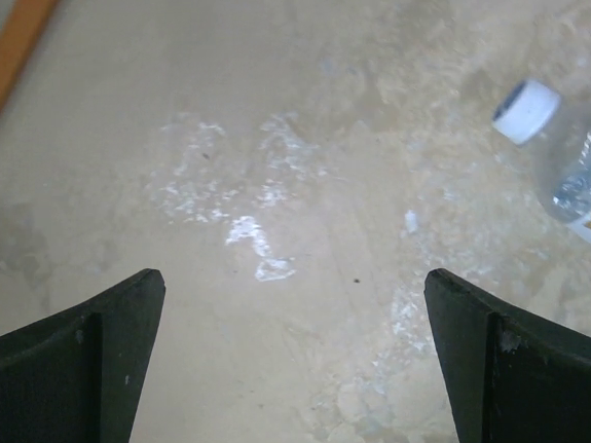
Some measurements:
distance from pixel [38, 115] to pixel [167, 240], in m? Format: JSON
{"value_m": 0.141}
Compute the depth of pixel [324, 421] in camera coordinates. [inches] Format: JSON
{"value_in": 15.3}
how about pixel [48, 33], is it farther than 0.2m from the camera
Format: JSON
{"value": true}
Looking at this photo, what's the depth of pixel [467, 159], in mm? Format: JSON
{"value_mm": 281}
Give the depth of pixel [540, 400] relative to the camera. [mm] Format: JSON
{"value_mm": 80}
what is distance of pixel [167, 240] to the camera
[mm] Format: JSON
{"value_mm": 363}
